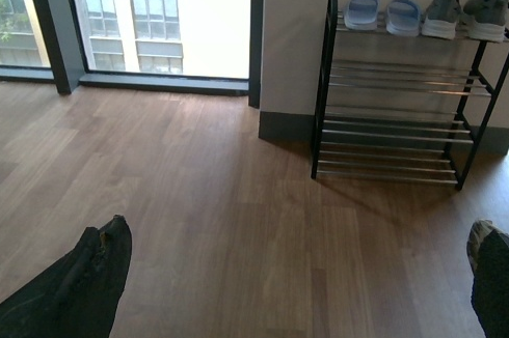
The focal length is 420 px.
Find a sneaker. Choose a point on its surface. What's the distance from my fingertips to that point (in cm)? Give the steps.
Where the fingertips would meet: pixel (294, 230), depth ≈ 10.2 cm
Sneaker: pixel (441, 13), depth ≈ 105.9 cm
Forward = object depth - fingertip depth = 105.9 - 10.2 = 95.7 cm
Right of the fingertips ≈ 46.3 cm
Down from the fingertips ≈ -35.5 cm
Distance = sqrt(forward^2 + right^2 + down^2) = sqrt(95.7^2 + 46.3^2 + (-35.5)^2) = 112.1 cm
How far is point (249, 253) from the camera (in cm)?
100.1
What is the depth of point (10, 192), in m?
1.210
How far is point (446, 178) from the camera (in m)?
1.239
